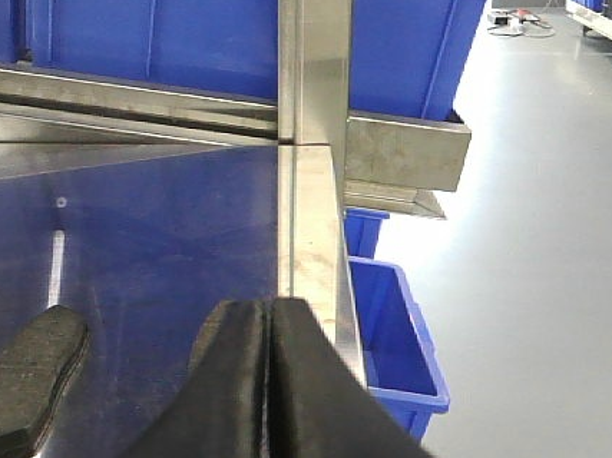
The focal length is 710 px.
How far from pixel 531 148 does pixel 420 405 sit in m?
2.053

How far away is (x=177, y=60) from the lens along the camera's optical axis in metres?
0.709

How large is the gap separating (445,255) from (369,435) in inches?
79.96

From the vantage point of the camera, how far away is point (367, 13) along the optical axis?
2.280ft

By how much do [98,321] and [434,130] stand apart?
16.44 inches

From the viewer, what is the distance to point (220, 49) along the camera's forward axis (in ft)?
2.313

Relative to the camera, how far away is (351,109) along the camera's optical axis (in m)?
0.727

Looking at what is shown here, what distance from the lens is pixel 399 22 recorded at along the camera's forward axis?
70.1 centimetres

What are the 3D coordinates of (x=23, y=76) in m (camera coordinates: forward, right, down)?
(0.663, -0.270, -0.146)

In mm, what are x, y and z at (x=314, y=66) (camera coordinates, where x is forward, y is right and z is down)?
(622, 8, -144)

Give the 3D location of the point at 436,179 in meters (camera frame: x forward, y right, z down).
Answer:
(0.734, 0.133, -0.051)

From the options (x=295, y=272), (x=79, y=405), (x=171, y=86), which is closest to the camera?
(x=79, y=405)

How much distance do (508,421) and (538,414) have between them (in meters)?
0.069

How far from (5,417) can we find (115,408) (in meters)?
0.050

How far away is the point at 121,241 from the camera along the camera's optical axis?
0.490m

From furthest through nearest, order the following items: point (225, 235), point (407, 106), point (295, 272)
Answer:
point (407, 106)
point (225, 235)
point (295, 272)

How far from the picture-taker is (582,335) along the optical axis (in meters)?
1.758

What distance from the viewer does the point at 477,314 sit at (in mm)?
1822

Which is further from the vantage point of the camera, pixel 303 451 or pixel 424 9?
pixel 424 9

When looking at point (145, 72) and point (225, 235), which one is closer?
point (225, 235)

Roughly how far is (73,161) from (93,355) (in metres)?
0.283

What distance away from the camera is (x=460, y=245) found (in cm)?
212.6

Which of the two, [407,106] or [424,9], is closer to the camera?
[424,9]
